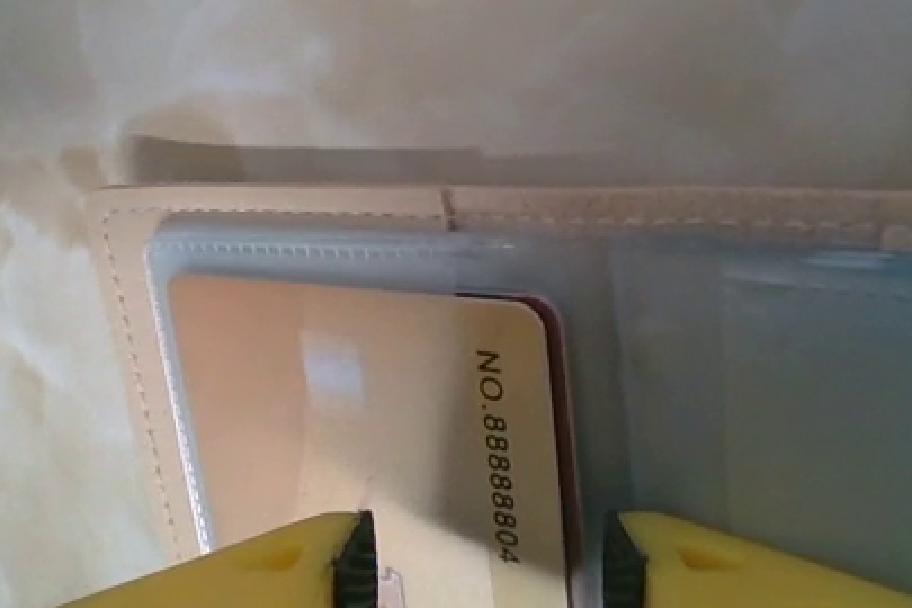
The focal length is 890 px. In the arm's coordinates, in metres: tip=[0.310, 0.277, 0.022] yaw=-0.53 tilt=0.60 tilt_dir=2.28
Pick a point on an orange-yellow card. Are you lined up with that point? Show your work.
Orange-yellow card: pixel (329, 392)
Going straight down, the gripper lands at: (512, 537)
Gap right in the picture ≈ -0.026 m
Gap up in the picture ≈ 0.010 m
Picture right, in the arm's axes = (cos(yaw), sin(yaw)) = (cos(-0.53), sin(-0.53)) = (0.863, -0.506)
Picture up, in the arm's axes = (-sin(yaw), cos(yaw)) = (0.506, 0.863)
Move = gap right × picture right + gap up × picture up = -0.026 × (0.863, -0.506) + 0.010 × (0.506, 0.863) = (-0.017, 0.022) m
Goal = tip + move = (0.310, 0.277) + (-0.017, 0.022) = (0.293, 0.299) m
Length of the move = √((-0.017)² + 0.022²) = 0.028 m
Lined up (within 0.02 m)? 0.028 ≥ 0.02, so no
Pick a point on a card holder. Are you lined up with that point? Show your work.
Card holder: pixel (892, 417)
Going straight down, the gripper lands at: (512, 537)
Gap right in the picture ≈ 0.035 m
Gap up in the picture ≈ 0.022 m
Picture right, in the arm's axes = (cos(yaw), sin(yaw)) = (cos(-0.53), sin(-0.53)) = (0.863, -0.506)
Picture up, in the arm's axes = (-sin(yaw), cos(yaw)) = (0.506, 0.863)
Move = gap right × picture right + gap up × picture up = 0.035 × (0.863, -0.506) + 0.022 × (0.506, 0.863) = (0.041, 0.001) m
Goal = tip + move = (0.310, 0.277) + (0.041, 0.001) = (0.351, 0.278) m
Length of the move = √(0.041² + 0.001²) = 0.041 m
Lined up (within 0.02 m)? 0.041 ≥ 0.02, so no
